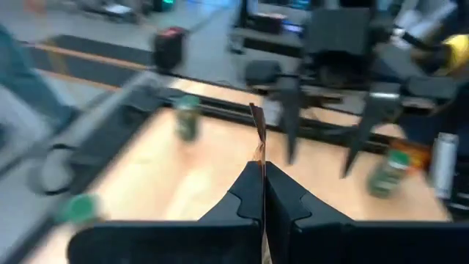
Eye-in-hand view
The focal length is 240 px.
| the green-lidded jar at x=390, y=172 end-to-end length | 11.4 cm |
